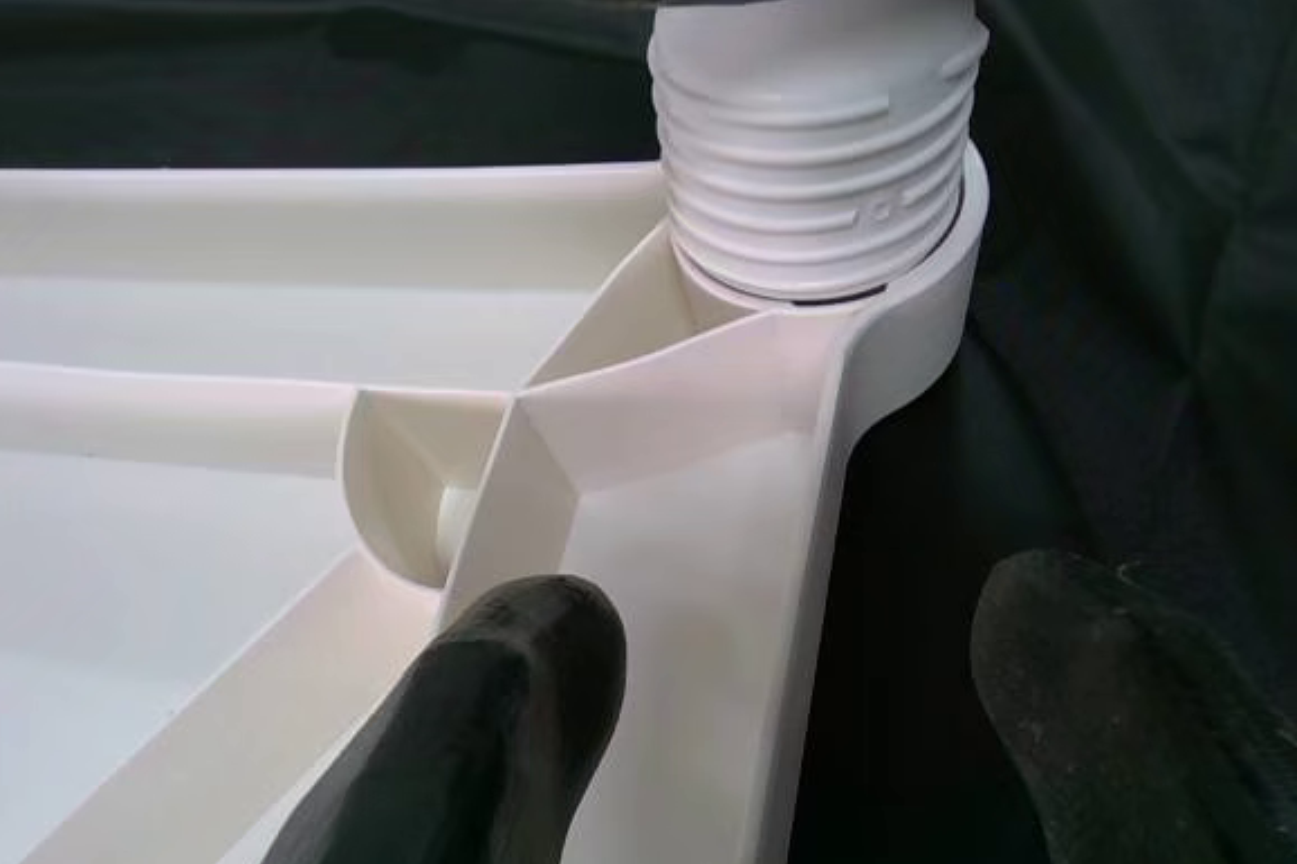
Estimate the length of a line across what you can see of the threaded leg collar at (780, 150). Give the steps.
Actual size ≈ 5.0 cm
Endpoints: (663, 150), (966, 150)
Size in pixels = 966 − 663 = 303 px
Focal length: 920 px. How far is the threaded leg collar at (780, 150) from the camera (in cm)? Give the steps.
Distance = focal length × actual size ÷ size in pixels = 920 × 5.0 ÷ 303 = 15.2 cm
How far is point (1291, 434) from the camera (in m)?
0.165
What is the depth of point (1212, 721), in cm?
6.5
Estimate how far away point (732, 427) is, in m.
0.169
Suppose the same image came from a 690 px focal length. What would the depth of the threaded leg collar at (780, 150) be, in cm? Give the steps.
Distance = focal length × actual size ÷ size in pixels = 690 × 5.0 ÷ 303 = 11.4 cm
